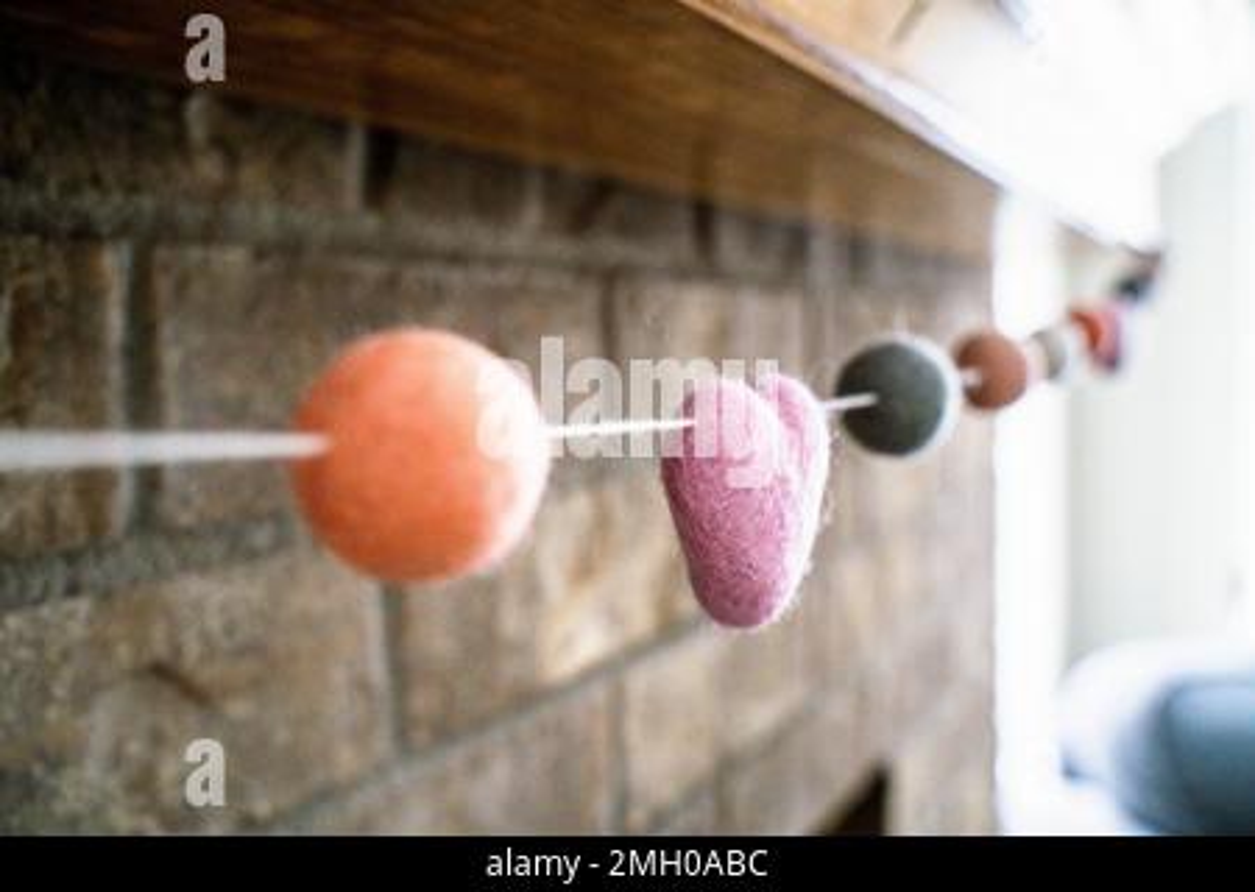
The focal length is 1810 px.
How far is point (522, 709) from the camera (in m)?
0.429
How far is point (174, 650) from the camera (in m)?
0.325
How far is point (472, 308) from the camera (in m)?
0.399
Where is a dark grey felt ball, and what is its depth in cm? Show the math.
Pixel: (902, 397)
Opposite edges: (882, 452), (921, 338)
Size in pixels = sqrt((921 - 882)^2 + (452 - 338)^2) = 120 px
True size ≈ 2.1 cm
Depth = focal length * true size / size in pixels = 1810 * 2.1 / 120 = 31.7 cm
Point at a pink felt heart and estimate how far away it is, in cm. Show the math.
Pixel: (748, 494)
Opposite edges: (740, 625), (762, 380)
Size in pixels = sqrt((762 - 740)^2 + (625 - 380)^2) = 246 px
True size ≈ 3.4 cm
Depth = focal length * true size / size in pixels = 1810 * 3.4 / 246 = 25.0 cm
